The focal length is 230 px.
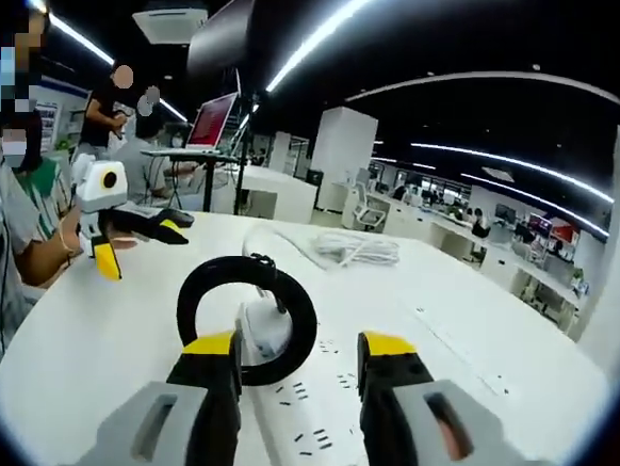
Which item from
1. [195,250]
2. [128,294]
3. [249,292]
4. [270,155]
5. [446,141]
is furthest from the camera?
[270,155]

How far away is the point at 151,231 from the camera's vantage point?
249mm

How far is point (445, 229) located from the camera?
2.198 m

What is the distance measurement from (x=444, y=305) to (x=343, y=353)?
0.318 m

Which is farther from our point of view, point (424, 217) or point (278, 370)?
point (424, 217)

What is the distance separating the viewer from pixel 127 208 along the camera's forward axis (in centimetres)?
24.0

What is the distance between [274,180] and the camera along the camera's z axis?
6.767 feet

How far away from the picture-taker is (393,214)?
2.942 m

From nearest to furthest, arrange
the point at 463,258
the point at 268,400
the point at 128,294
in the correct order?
the point at 268,400 → the point at 128,294 → the point at 463,258

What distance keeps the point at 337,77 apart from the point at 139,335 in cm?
440.9

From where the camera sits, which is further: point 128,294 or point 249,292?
point 249,292

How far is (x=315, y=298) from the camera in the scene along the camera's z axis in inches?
13.20

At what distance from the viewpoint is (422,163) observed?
4712 millimetres

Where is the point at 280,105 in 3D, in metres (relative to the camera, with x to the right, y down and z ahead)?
(-0.708, -3.237, 4.982)

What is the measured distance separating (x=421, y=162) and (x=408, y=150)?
0.425 m

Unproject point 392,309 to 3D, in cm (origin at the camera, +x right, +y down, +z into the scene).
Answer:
(13.9, 12.7, 34.3)

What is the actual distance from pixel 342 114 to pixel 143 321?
504.6cm

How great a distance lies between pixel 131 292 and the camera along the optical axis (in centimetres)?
21.7

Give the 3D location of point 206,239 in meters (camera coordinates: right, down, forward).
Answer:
(-0.222, 0.013, 0.444)

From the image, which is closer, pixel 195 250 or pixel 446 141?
pixel 195 250

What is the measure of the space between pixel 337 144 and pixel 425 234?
116.38 inches

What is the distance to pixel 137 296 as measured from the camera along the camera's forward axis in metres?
0.215

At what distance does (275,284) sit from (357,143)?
5008 millimetres
